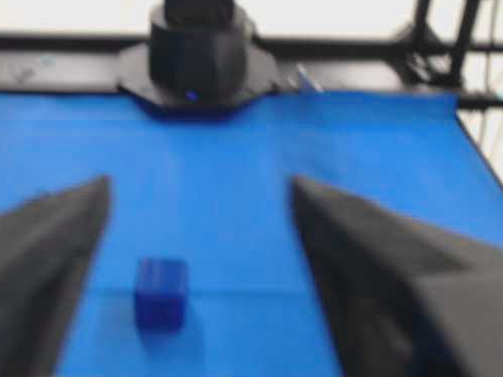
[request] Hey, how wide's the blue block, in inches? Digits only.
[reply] 1.5
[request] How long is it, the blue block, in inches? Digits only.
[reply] 2.2
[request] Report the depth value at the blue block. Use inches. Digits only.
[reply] 18.6
